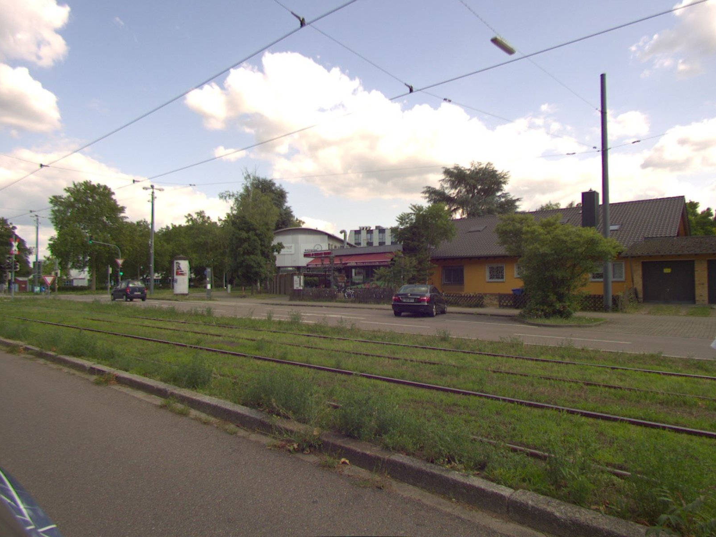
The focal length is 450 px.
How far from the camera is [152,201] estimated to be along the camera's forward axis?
4440 cm

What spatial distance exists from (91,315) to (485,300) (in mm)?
21359

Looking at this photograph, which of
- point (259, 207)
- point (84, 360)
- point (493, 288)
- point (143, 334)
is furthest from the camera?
point (259, 207)

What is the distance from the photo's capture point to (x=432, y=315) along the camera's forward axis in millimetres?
19559

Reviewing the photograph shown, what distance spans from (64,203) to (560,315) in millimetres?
79751

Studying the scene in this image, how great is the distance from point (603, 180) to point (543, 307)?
7.52 meters

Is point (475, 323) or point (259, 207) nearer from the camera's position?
point (475, 323)

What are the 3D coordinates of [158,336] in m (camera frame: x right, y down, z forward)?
(-5.56, 1.84, 12.56)

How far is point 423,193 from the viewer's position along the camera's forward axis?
6626cm

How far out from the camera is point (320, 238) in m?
69.4

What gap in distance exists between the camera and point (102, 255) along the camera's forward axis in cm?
7272

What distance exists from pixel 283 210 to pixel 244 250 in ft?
108

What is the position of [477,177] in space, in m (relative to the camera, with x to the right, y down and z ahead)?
(16.49, -12.15, 61.25)

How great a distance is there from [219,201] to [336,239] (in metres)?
24.6

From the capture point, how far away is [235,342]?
10843 mm

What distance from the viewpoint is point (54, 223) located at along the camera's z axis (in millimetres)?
73845

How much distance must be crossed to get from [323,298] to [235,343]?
893 inches

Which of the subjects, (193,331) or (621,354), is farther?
(193,331)

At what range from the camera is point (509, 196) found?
63.3 metres

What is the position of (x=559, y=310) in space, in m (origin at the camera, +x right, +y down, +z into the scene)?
(8.00, 1.61, 17.60)

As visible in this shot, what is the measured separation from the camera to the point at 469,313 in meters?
22.8

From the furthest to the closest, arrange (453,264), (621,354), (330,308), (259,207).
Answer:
(259,207), (453,264), (330,308), (621,354)

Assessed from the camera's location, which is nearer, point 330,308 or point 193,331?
point 193,331
